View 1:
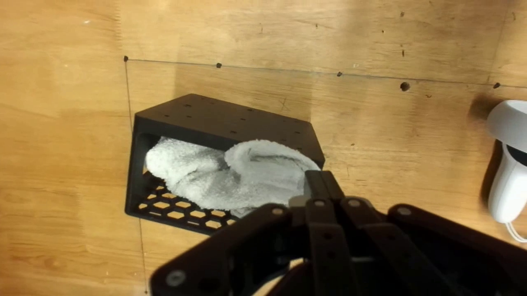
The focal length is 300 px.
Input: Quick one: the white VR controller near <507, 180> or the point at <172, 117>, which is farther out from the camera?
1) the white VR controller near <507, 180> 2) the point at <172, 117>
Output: 1
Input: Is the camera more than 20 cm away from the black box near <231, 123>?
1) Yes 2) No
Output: 1
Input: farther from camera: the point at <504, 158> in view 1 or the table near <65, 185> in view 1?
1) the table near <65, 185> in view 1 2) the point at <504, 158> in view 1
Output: 1
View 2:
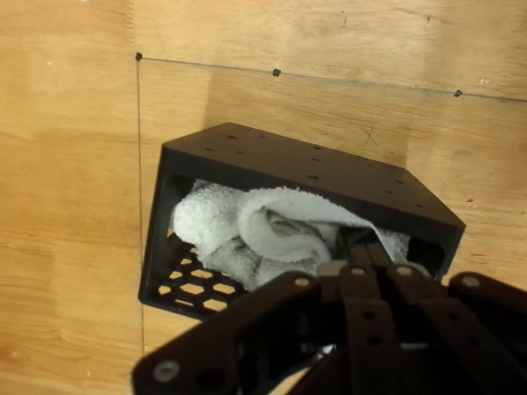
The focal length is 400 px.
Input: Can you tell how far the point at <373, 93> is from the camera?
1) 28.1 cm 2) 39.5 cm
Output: 1
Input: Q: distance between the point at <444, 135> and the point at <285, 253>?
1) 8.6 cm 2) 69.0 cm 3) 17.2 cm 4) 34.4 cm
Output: 3
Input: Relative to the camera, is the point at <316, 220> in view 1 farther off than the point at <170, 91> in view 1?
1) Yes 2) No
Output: 2
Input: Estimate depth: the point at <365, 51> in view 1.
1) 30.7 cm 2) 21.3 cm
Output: 1
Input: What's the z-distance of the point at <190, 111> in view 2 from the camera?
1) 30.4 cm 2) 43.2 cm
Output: 1
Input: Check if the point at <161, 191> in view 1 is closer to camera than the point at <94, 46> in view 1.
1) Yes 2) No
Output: 1
